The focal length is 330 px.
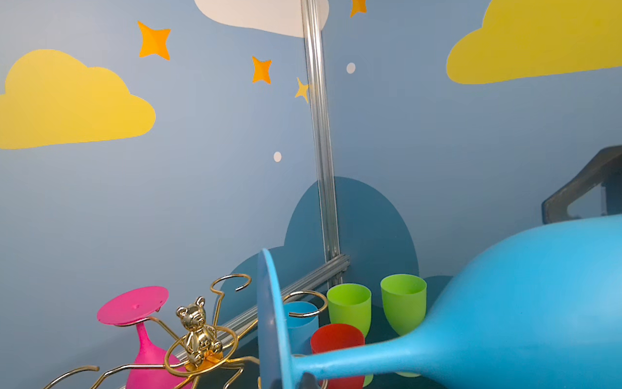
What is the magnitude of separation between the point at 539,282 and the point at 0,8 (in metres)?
0.639

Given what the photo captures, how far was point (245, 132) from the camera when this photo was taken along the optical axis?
0.753 metres

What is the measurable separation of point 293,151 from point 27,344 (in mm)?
645

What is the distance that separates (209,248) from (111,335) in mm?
231

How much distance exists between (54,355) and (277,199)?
1.729ft

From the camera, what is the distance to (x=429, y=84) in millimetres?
742

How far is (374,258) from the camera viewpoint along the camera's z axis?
928 mm

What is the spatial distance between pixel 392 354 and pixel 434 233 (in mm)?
748

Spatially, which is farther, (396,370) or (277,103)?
(277,103)

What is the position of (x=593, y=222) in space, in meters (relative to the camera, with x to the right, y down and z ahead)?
(0.094, 0.009, 0.117)

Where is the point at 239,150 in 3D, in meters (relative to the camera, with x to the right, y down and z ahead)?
(-0.167, -0.091, 0.744)

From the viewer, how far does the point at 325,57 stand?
894 mm

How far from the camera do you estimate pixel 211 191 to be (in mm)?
697

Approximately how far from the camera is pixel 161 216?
0.614m

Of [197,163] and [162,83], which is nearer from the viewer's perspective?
[162,83]

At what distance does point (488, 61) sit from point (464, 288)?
2.224ft

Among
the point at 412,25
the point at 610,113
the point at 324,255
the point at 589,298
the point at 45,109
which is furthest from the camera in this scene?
the point at 324,255

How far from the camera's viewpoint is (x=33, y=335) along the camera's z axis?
469 mm

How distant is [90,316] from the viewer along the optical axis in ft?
1.741

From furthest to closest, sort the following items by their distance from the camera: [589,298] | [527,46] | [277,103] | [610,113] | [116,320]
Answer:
1. [277,103]
2. [527,46]
3. [610,113]
4. [116,320]
5. [589,298]

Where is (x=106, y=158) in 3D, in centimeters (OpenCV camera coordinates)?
(-34.7, -5.5, 53.5)

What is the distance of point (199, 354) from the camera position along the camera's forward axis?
0.284m

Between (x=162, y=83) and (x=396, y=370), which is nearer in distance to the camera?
(x=396, y=370)
